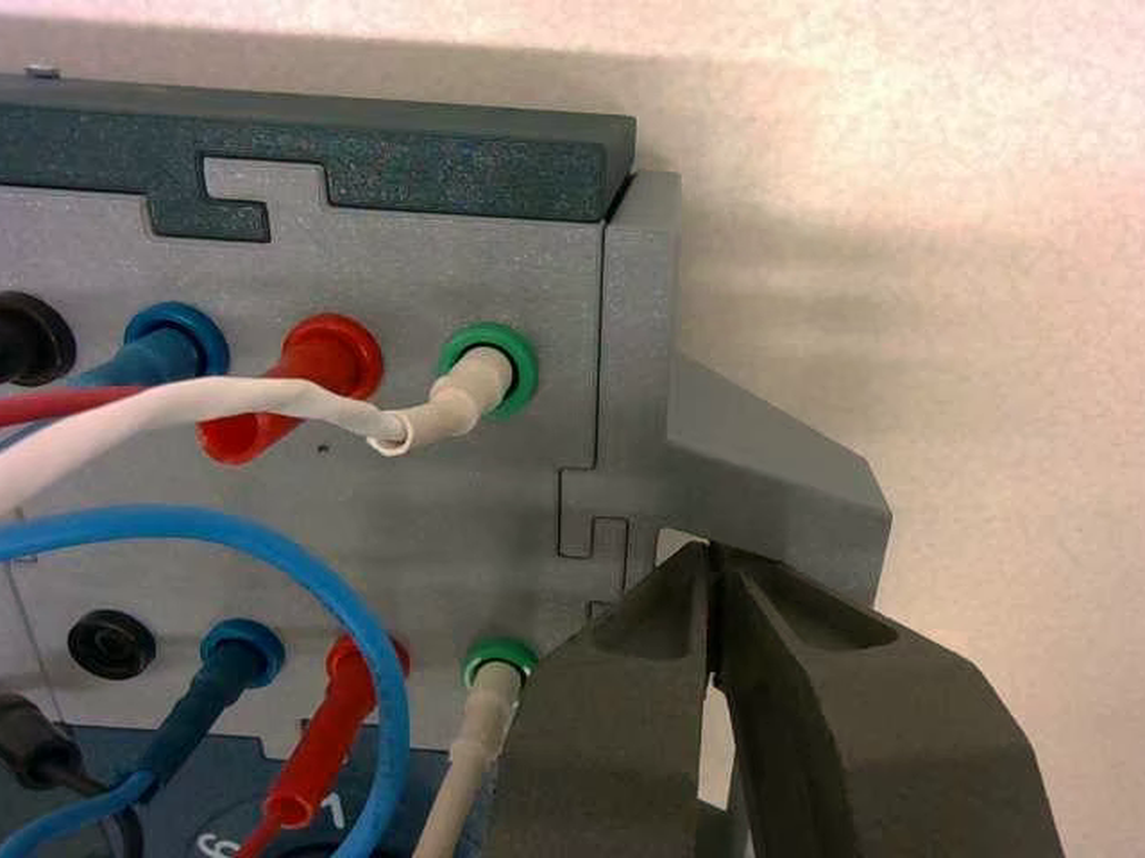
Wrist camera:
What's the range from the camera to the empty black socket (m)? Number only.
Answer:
0.14
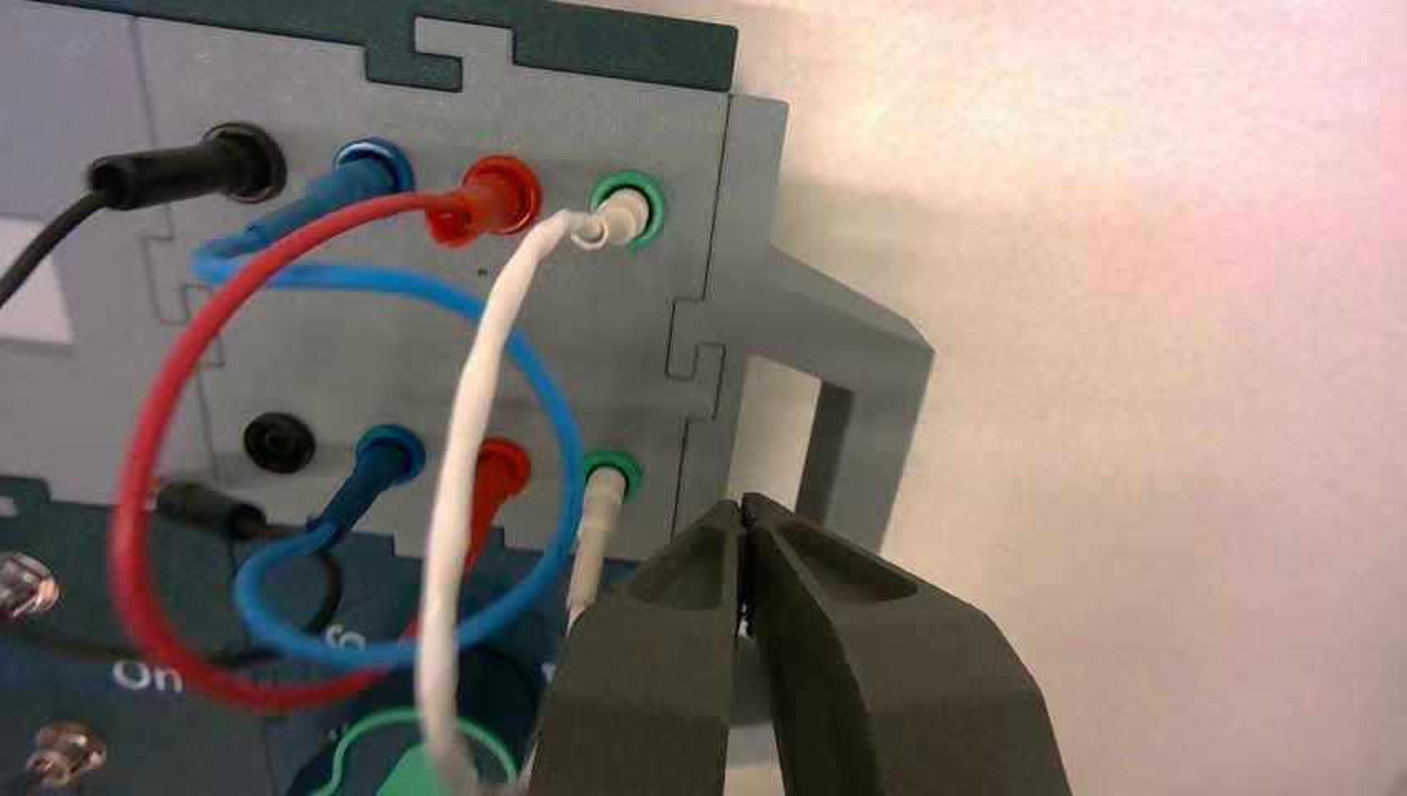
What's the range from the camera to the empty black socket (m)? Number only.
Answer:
0.16
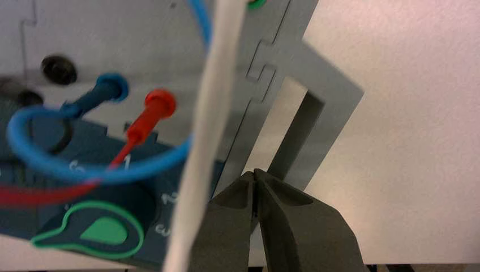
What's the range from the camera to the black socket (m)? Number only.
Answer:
0.12
